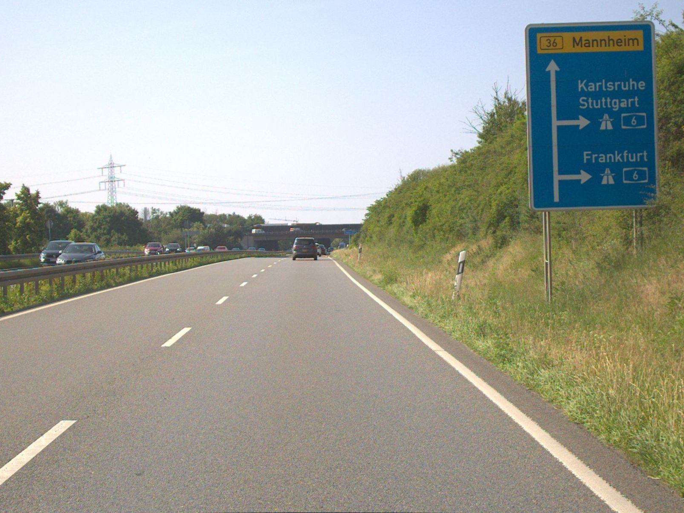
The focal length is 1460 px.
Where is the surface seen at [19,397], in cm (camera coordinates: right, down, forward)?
(-297, 128, 1341)

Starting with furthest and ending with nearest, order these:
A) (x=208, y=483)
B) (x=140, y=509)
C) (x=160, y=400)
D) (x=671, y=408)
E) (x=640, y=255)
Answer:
(x=640, y=255) > (x=160, y=400) > (x=671, y=408) > (x=208, y=483) > (x=140, y=509)

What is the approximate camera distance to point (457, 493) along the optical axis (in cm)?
862

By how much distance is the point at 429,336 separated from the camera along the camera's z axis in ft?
70.3

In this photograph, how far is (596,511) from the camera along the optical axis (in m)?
8.11

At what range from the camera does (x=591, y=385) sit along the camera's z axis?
1262 cm

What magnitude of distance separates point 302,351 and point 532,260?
22.2 metres

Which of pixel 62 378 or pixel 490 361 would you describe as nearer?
pixel 62 378

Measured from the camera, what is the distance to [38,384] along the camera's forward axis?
48.0ft

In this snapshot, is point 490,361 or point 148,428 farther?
point 490,361

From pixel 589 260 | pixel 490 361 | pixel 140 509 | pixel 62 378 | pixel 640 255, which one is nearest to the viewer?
pixel 140 509

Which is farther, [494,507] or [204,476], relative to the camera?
[204,476]

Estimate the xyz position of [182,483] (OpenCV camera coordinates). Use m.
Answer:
(-0.96, 1.37, 8.85)

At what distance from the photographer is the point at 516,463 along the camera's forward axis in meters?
9.76

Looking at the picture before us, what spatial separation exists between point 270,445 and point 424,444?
1.10 meters

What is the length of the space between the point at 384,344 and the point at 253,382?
5.51 meters

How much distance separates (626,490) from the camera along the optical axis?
8773 mm

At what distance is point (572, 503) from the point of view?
27.5ft

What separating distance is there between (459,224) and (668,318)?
136ft

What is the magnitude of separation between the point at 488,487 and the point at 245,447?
212 cm

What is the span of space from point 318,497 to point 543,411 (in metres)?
4.65

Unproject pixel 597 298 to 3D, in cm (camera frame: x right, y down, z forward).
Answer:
(459, 75, 2636)

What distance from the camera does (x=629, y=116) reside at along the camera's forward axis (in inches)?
1121
